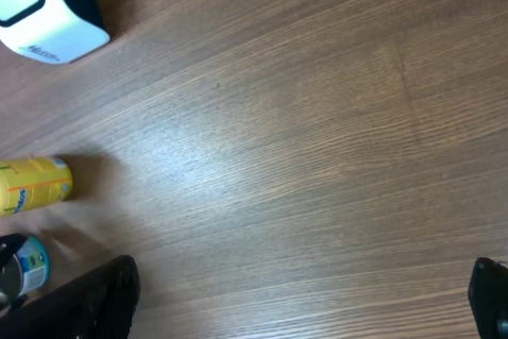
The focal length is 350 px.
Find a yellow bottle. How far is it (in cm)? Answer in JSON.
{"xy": [13, 186], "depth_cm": 33.9}
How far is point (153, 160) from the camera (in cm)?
37.1
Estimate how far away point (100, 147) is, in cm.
38.9
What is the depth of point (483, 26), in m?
0.277
